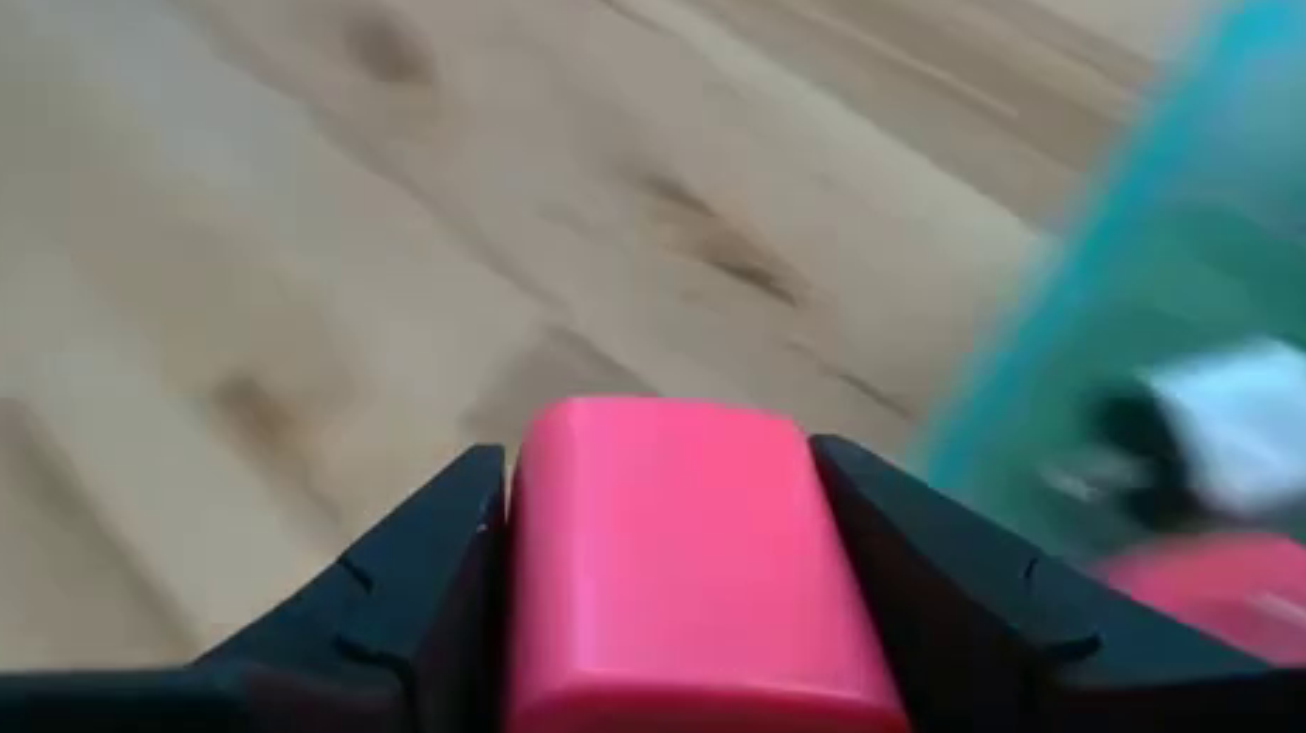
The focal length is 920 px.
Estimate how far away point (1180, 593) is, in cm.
16.2
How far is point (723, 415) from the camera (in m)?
0.10
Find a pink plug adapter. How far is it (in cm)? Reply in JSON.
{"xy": [700, 700], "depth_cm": 6.7}
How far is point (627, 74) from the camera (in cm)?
26.7
